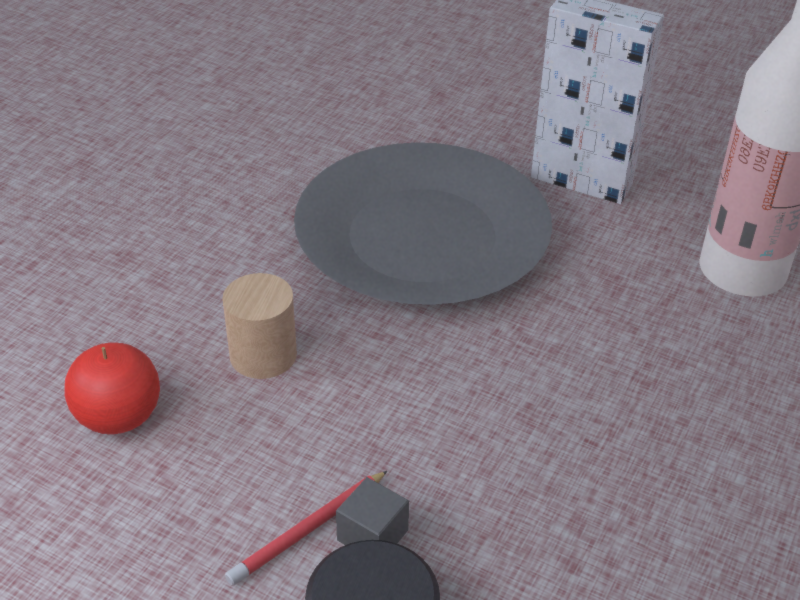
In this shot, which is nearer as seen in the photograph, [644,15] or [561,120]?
[644,15]

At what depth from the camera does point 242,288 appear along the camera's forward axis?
88.7 cm

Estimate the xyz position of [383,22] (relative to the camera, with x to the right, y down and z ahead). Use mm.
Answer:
(-19, -317, 1317)

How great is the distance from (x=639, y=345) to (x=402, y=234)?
0.235 metres

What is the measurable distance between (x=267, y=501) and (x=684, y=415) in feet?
1.061

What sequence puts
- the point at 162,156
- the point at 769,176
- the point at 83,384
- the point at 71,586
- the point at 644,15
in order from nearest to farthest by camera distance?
the point at 71,586
the point at 83,384
the point at 769,176
the point at 644,15
the point at 162,156

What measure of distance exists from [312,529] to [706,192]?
527 millimetres

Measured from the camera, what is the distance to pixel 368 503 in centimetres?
77.3

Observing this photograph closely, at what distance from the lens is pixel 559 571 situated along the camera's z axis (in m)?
0.777

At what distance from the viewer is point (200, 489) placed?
0.824m

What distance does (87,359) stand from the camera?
83.2 centimetres

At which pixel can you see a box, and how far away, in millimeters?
[594,95], 1013 millimeters

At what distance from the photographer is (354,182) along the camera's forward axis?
1072mm

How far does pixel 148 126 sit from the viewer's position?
3.797ft

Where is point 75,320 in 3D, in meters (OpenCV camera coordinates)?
(-0.268, 0.017, 0.950)

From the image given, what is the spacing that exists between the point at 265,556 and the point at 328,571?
0.194 feet

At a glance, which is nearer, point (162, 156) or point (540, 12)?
point (162, 156)

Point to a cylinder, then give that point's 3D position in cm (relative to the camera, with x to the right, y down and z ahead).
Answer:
[260,325], at (-10.5, 1.9, 86.5)

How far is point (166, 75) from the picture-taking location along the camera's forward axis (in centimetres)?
122.8
